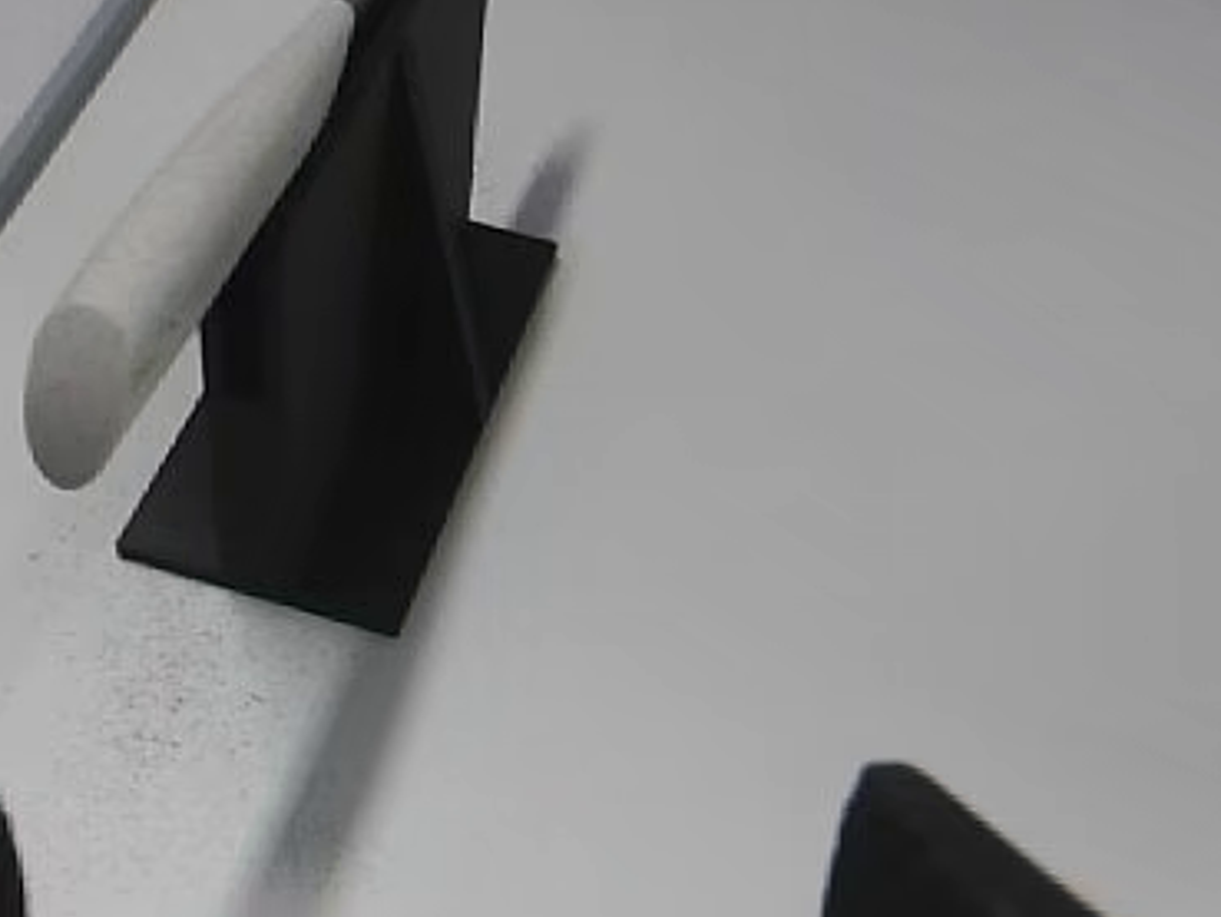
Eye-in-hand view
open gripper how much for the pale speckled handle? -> 2.1 centimetres
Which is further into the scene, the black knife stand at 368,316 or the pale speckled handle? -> The black knife stand
